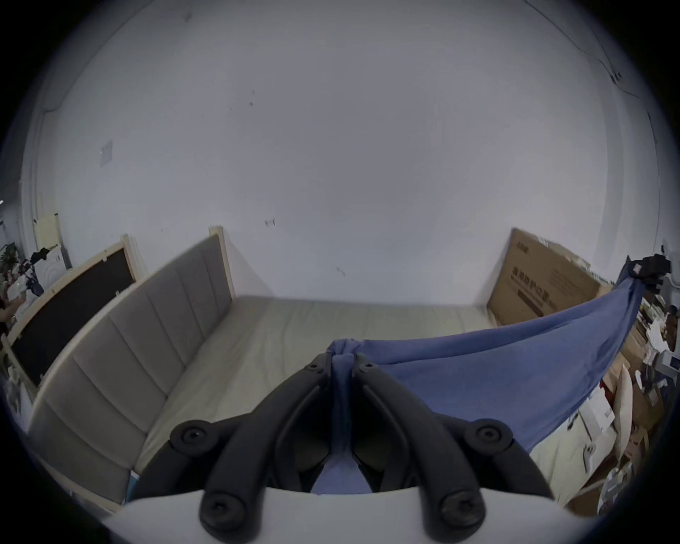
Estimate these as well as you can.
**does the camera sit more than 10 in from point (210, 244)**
yes

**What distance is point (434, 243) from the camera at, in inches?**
I'd estimate 34.6 in.

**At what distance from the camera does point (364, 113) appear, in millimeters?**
I'd say 633 mm.

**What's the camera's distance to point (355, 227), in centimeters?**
Roughly 85.8 cm.

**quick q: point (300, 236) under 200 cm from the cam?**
yes

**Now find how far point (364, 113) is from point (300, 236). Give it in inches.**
roughly 23.5 in

